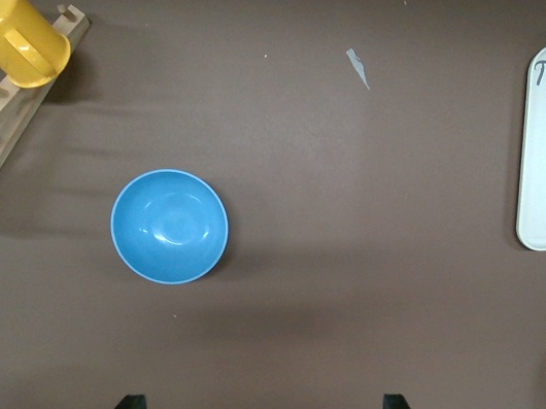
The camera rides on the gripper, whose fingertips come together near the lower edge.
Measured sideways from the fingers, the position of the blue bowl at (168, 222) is 146 millimeters left.
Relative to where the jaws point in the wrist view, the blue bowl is 70 millimeters up.
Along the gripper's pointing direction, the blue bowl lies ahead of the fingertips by 345 millimeters.
